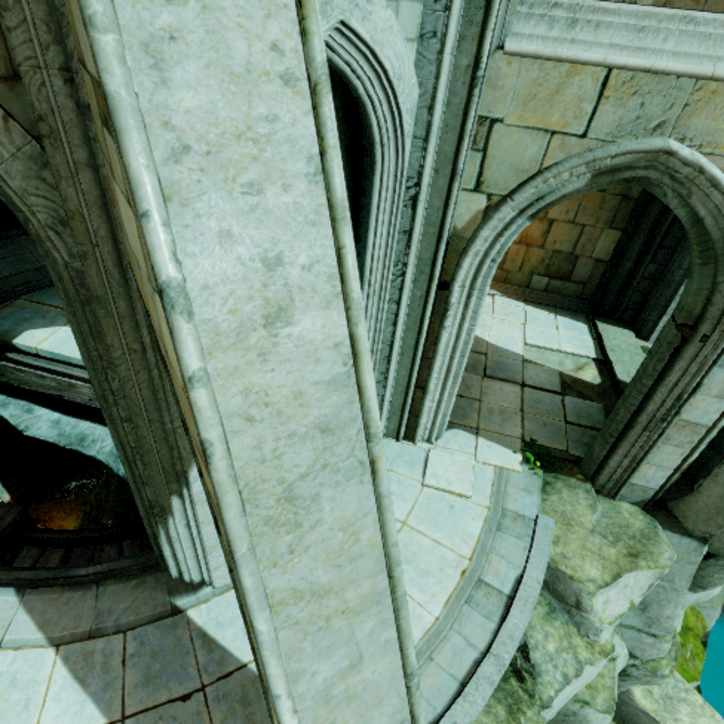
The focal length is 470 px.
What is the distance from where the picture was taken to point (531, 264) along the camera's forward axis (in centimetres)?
1233

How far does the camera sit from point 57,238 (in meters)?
3.14

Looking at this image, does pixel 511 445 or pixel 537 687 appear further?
pixel 511 445

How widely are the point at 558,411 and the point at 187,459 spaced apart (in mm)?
7348

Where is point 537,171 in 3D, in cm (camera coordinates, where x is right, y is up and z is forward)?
(195, 210, 548)

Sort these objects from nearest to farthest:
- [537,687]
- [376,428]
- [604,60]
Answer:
[376,428] → [604,60] → [537,687]

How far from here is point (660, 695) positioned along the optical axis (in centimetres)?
1159

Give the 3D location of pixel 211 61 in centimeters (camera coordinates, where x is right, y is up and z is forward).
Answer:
(-52, 102, 168)

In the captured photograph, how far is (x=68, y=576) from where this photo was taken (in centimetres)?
582

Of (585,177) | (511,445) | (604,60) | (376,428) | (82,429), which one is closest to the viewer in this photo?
(376,428)

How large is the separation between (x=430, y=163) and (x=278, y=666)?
202 inches

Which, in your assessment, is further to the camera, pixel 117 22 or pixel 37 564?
pixel 37 564

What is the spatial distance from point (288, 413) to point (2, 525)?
22.8ft

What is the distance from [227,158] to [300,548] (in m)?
1.65

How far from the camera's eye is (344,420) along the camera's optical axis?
2.15 meters

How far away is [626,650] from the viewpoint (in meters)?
8.25

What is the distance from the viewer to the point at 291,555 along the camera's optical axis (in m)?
2.11

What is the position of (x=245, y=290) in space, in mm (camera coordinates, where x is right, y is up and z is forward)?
(-453, 273, 1843)

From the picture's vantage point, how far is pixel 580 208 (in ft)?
37.1

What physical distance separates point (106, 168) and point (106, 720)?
5.43 metres

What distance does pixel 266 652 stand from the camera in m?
2.09

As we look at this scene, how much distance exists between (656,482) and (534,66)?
6.16m

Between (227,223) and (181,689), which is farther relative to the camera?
(181,689)
